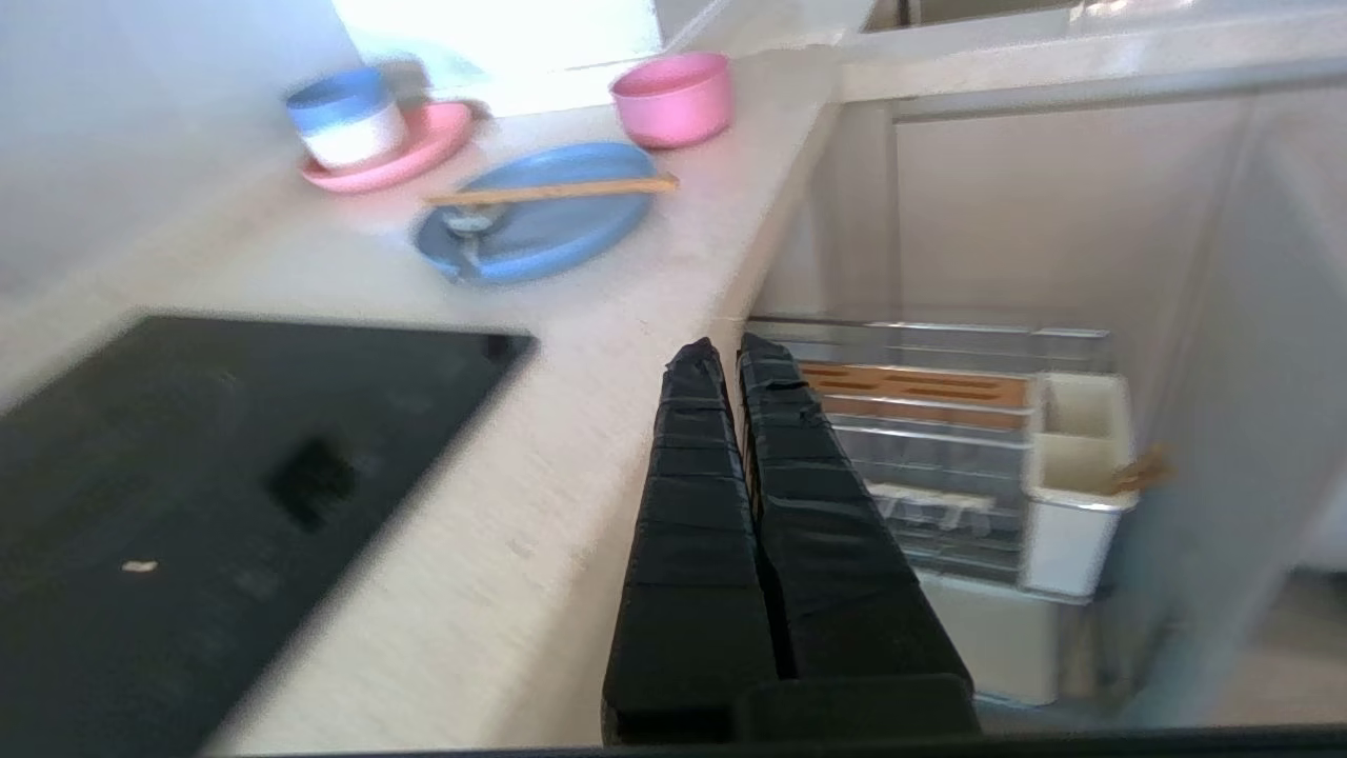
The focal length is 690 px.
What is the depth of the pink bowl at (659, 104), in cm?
62.4
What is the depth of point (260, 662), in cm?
29.1
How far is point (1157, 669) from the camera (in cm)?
71.6
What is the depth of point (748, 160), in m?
0.574
